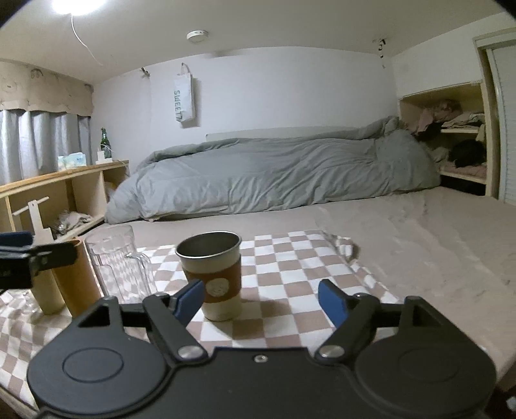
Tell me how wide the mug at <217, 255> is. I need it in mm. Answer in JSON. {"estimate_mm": 69}
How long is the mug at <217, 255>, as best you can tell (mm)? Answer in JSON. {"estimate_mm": 118}
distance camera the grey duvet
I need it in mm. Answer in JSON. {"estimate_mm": 1158}
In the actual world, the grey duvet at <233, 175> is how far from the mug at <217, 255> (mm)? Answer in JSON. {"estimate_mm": 941}
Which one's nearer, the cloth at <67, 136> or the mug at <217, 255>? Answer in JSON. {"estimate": "mug"}
